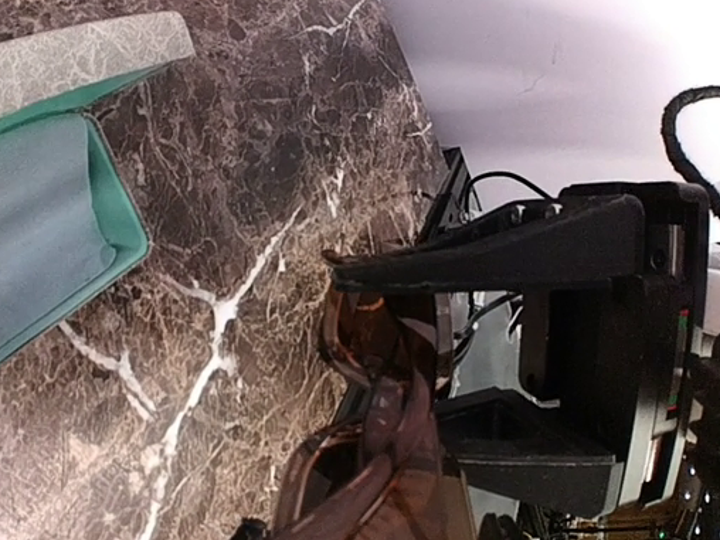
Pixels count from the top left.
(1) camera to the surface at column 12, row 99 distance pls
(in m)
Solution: 0.083 m
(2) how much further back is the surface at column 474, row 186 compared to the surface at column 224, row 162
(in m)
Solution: 0.433 m
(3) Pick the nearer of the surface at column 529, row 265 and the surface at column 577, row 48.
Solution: The surface at column 529, row 265
